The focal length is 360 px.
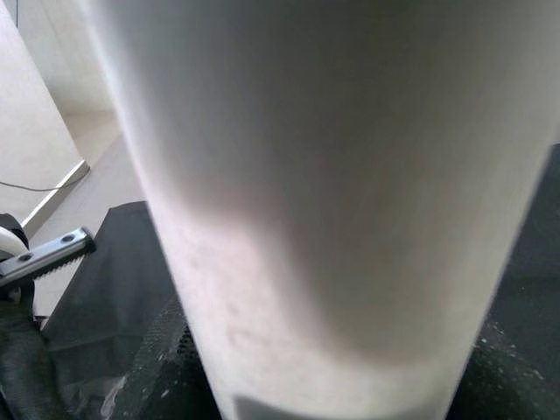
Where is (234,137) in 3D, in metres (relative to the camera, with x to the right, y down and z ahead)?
(-0.006, -0.008, 0.043)

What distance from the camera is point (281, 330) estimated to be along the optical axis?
0.182 feet

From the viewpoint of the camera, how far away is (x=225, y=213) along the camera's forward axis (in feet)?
0.158

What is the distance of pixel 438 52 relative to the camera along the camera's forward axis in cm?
3.8

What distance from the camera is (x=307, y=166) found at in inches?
1.72

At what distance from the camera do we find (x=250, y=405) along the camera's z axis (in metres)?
0.064

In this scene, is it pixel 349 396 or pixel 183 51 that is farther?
pixel 349 396

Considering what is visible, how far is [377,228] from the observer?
46 millimetres

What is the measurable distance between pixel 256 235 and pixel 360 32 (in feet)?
0.091

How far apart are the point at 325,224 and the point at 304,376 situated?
29 mm

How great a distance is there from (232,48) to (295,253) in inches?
1.06

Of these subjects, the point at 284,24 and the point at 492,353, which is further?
the point at 492,353

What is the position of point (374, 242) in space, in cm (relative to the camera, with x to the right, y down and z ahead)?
(1.3, 0.5, 4.7)

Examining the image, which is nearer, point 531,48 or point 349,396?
point 531,48

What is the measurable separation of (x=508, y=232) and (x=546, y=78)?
0.022 meters

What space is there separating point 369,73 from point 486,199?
0.93 inches

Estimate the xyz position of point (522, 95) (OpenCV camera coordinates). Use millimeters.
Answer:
(29, -13, 42)

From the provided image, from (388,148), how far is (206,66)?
2.3 cm

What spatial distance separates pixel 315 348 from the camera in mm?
56

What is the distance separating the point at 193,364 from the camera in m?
0.064

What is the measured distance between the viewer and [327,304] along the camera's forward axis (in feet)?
0.171
